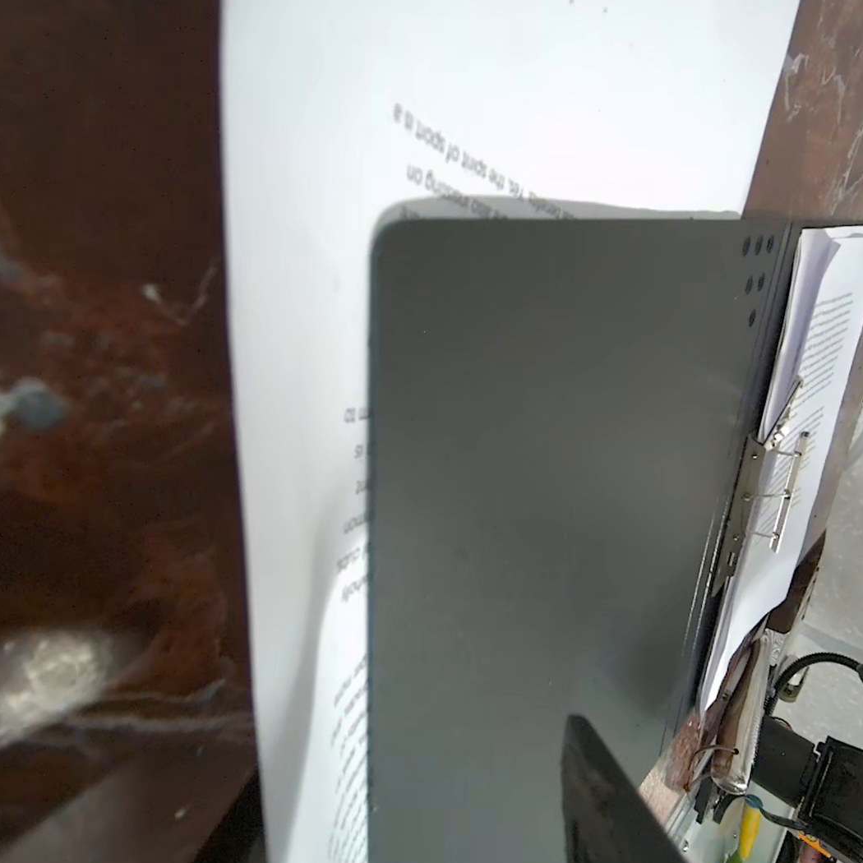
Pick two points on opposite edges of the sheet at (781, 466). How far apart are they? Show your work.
Actual size: about 29.3 cm
Endpoints: (728, 664), (846, 228)
Apparent size = sqrt((846 - 728)^2 + (664 - 228)^2) = 452 px
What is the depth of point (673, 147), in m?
0.153
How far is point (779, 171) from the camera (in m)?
0.228
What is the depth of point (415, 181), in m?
0.091
